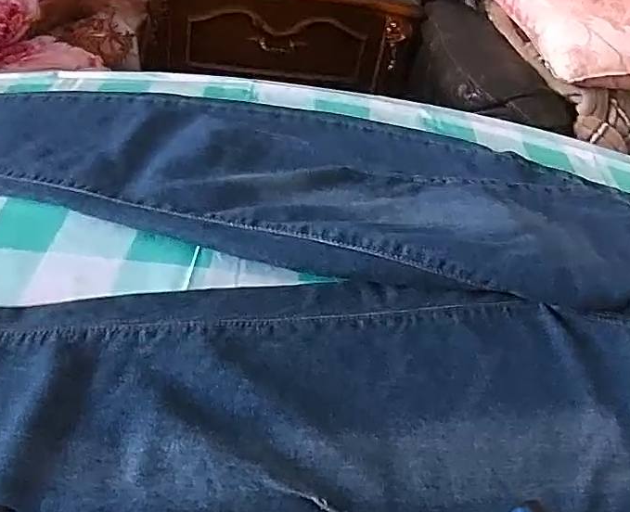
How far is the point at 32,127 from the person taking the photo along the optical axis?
0.473 m

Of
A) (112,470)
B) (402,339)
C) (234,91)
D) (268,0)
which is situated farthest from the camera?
(268,0)

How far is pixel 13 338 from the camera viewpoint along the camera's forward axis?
28.1 centimetres

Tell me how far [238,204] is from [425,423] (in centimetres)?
20.4

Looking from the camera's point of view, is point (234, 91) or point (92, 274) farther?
point (234, 91)

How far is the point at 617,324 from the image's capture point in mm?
356

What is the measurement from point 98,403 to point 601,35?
80.5 cm

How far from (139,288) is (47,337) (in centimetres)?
6.7

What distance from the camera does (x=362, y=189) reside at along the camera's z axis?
448mm

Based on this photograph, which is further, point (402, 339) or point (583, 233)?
point (583, 233)

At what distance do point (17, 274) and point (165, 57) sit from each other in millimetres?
904

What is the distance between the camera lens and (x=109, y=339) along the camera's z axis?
29.0cm

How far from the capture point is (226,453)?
249 mm

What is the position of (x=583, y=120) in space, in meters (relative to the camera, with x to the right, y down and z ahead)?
(0.405, -0.218, 0.787)

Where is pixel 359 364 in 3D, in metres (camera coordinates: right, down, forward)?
(0.025, 0.059, 0.308)

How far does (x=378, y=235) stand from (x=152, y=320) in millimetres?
150

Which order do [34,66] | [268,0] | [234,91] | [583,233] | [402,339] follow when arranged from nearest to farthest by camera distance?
[402,339] < [583,233] < [234,91] < [34,66] < [268,0]

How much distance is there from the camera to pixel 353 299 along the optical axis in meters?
0.344

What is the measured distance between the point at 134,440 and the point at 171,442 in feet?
0.059

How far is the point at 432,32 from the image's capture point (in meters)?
1.021

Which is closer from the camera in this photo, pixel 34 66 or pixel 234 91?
pixel 234 91

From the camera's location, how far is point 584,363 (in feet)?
1.079

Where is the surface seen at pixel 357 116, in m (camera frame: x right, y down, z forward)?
(0.043, -0.139, 0.556)
